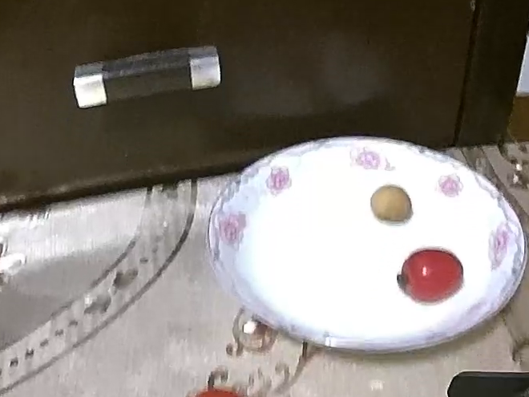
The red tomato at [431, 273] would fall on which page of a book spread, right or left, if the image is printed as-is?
right
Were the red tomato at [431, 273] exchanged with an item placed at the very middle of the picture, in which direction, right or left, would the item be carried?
right
